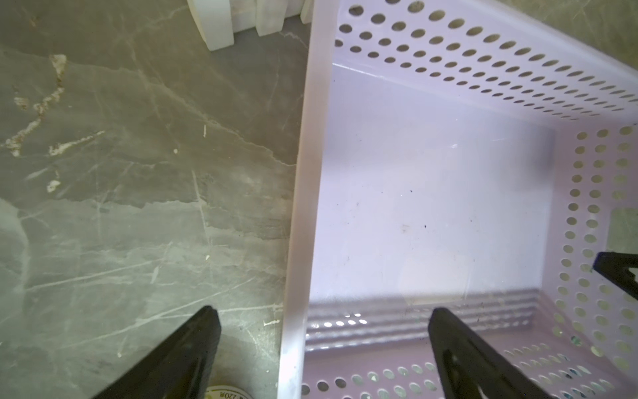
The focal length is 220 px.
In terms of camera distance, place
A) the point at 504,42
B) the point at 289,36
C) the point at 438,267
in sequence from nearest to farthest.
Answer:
the point at 504,42, the point at 289,36, the point at 438,267

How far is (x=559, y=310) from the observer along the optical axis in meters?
0.248

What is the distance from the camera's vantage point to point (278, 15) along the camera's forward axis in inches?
5.93

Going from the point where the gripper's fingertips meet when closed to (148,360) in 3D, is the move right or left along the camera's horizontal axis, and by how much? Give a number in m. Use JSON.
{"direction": "left", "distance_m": 0.052}

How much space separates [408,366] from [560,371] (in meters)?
0.152

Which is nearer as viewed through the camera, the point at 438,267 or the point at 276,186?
the point at 276,186

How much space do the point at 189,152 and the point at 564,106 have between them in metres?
0.329

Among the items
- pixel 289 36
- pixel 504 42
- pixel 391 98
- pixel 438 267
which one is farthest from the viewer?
pixel 438 267

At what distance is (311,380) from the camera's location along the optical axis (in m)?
0.171

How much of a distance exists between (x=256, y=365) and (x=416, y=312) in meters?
0.152

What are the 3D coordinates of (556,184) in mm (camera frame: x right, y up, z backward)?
(272, 10, -256)

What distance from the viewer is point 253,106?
0.165 meters

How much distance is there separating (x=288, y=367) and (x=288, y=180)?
0.371 ft

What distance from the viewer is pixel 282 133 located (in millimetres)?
172

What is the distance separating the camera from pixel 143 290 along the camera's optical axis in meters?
0.151

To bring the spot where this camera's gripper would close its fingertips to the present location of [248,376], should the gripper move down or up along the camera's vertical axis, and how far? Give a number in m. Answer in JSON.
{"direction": "down", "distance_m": 0.084}

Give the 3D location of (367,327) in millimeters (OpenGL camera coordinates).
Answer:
(43, -115, -203)

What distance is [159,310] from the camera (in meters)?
0.154

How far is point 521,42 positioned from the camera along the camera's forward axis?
0.138 m

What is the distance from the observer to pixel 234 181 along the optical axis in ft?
0.537

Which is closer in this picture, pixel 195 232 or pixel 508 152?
pixel 195 232

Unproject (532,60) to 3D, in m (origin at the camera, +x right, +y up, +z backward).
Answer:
(0.146, 0.086, -0.153)

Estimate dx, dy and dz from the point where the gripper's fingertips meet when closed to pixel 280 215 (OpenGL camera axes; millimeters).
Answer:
(-31, 34, -80)

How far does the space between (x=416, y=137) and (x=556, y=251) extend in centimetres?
21.6

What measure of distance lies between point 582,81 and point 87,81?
34.6 cm

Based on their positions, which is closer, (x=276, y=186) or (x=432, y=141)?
(x=276, y=186)

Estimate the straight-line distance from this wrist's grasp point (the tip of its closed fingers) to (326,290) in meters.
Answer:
0.098
